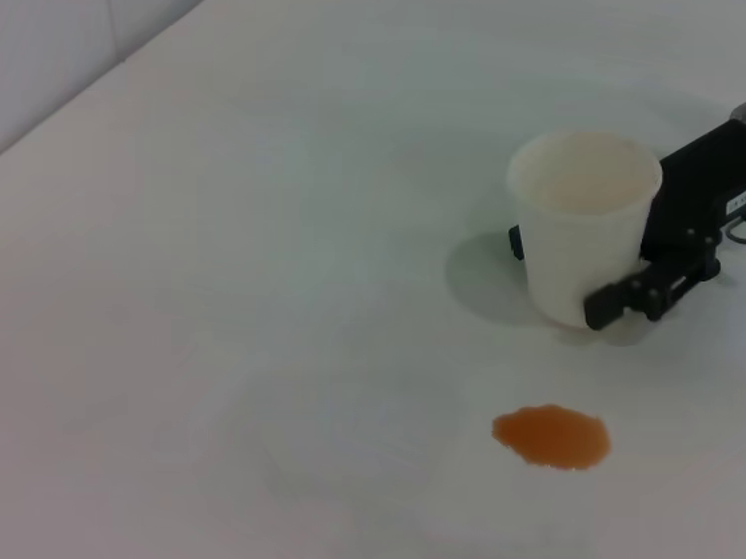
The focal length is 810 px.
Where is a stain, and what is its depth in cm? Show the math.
Pixel: (558, 438)
Opposite edges: (492, 425), (610, 446)
Size in the image = sqrt((610 - 492)^2 + (446 - 425)^2) = 120 px
True size: about 5.4 cm
Depth = focal length * true size / size in the image = 810 * 5.4 / 120 = 36.5 cm
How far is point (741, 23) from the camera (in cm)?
74.5
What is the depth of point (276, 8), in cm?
66.7
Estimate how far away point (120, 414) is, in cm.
35.1
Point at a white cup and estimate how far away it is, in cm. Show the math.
Pixel: (585, 186)
Opposite edges: (545, 314), (597, 133)
Size in the image = sqrt((597 - 545)^2 + (314 - 133)^2) = 188 px
True size: about 9.6 cm
Depth = focal length * true size / size in the image = 810 * 9.6 / 188 = 41.4 cm
